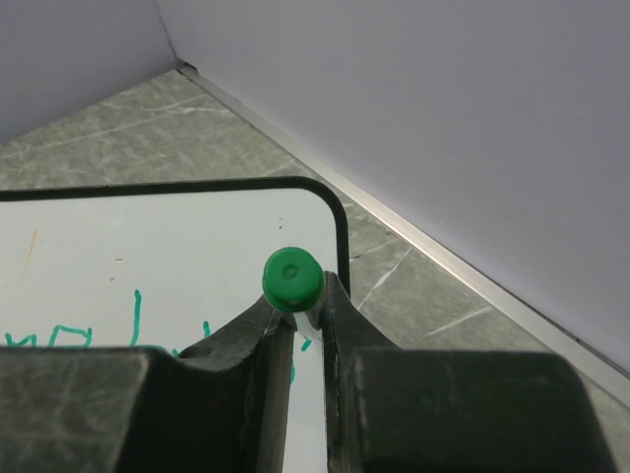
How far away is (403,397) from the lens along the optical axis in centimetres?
3.2

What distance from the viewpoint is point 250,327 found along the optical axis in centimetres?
9.3

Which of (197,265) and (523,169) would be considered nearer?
(197,265)

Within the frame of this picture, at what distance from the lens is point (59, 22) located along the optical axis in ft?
1.879

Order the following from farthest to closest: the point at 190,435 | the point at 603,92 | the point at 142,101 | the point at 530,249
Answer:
the point at 142,101 → the point at 530,249 → the point at 603,92 → the point at 190,435

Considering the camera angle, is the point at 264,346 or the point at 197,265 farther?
the point at 197,265

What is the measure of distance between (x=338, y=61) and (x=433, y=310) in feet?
0.832

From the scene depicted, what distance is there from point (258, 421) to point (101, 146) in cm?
58.2

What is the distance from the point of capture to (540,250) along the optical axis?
1.027 feet

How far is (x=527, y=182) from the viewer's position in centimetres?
28.8

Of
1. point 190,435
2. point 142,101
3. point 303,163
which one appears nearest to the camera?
point 190,435

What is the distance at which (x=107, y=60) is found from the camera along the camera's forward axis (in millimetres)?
639

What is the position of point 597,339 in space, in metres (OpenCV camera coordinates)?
(0.233, 0.085, 0.312)

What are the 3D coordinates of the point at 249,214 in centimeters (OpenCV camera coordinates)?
(-3.2, -1.1, 19.3)

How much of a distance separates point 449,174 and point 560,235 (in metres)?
0.103

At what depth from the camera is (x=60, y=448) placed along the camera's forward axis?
1.18 inches

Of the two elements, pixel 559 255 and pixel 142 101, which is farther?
pixel 142 101

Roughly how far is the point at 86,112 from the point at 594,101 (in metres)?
0.661

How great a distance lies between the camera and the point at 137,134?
1.828ft

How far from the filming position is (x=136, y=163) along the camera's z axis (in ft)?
1.693

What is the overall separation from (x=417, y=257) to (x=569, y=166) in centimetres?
16.2

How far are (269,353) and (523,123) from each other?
0.260 metres

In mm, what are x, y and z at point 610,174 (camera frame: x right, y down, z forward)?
(186, -39, 237)
